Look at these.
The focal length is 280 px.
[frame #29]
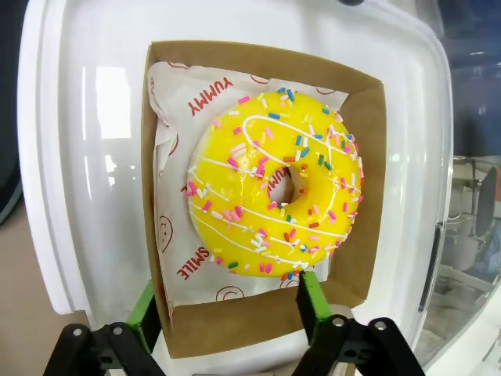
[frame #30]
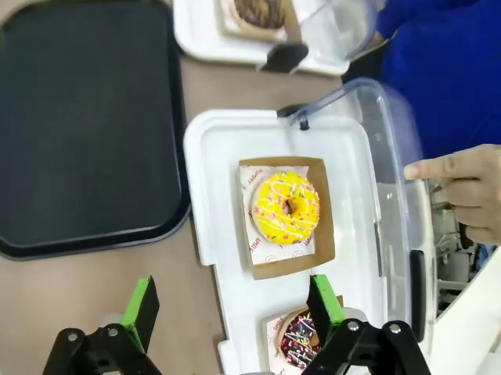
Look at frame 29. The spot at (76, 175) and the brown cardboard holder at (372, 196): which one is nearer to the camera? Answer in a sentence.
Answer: Comparing the spot at (76, 175) with the brown cardboard holder at (372, 196), the nearer to the camera is the spot at (76, 175).
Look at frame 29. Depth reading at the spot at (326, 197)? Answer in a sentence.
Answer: The spot at (326, 197) has a depth from the camera of 135 mm.
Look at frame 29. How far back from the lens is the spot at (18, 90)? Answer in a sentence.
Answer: The spot at (18, 90) is at a depth of 83 mm.
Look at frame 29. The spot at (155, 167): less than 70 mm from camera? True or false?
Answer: False
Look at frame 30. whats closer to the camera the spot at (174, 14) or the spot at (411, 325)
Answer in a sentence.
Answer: Between the spot at (174, 14) and the spot at (411, 325), the one that comes first in depth is the spot at (411, 325).
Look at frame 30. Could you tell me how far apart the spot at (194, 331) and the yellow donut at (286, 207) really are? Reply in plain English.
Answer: Straight-line distance, the spot at (194, 331) to the yellow donut at (286, 207): 198 mm.
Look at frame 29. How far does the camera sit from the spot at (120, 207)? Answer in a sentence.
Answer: In camera coordinates, the spot at (120, 207) has a depth of 130 mm.
